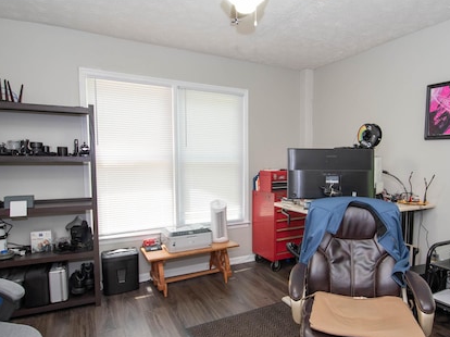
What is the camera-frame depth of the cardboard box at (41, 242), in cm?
260.5
